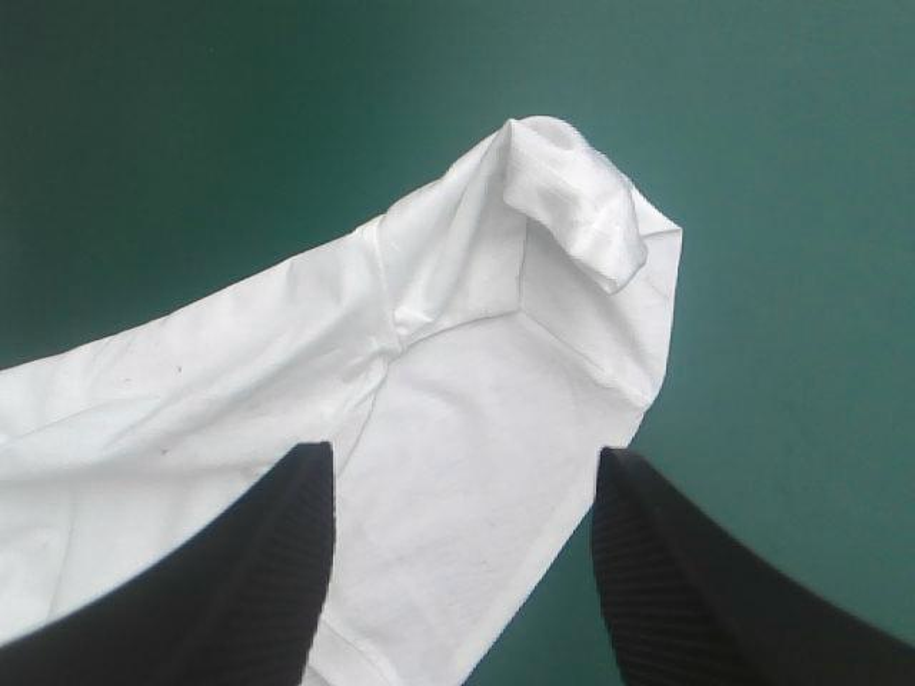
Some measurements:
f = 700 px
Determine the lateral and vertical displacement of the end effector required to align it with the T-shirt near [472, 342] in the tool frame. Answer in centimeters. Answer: right: 0.6; down: 5.8
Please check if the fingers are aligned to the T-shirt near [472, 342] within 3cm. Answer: no
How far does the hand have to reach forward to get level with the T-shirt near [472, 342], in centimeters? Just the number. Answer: 20.1
